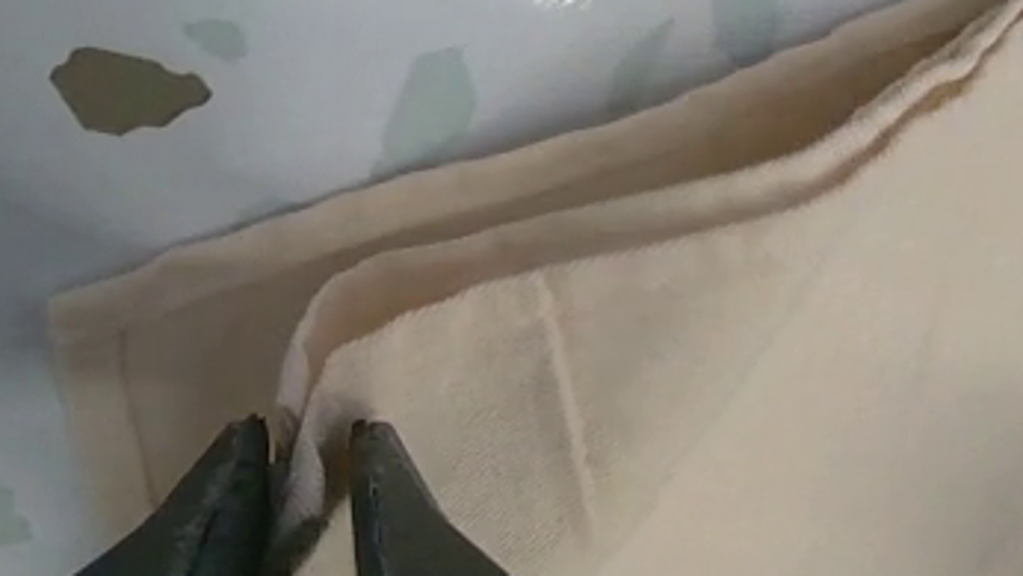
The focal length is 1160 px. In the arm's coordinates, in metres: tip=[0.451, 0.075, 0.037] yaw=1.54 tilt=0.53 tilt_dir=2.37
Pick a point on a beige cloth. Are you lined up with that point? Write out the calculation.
Beige cloth: pixel (841, 406)
Going straight down, the gripper lands at: (294, 404)
Offset right in the picture ~ 0.112 m
Offset up in the picture ~ -0.035 m
Picture right, in the arm's axes = (cos(yaw), sin(yaw)) = (cos(1.54), sin(1.54)) = (0.031, 1.000)
Picture up, in the arm's axes = (-sin(yaw), cos(yaw)) = (-1.000, 0.031)
Move = offset right * picture right + offset up * picture up = 0.112 * (0.031, 1.000) + (-0.035) * (-1.000, 0.031) = (0.038, 0.111) m
Goal = tip + move = (0.451, 0.075) + (0.038, 0.111) = (0.489, 0.186) m
Length of the move = sqrt(0.038**2 + 0.111**2) = 0.117 m
Lined up (within 0.02 m)? 0.117 >= 0.02, so no
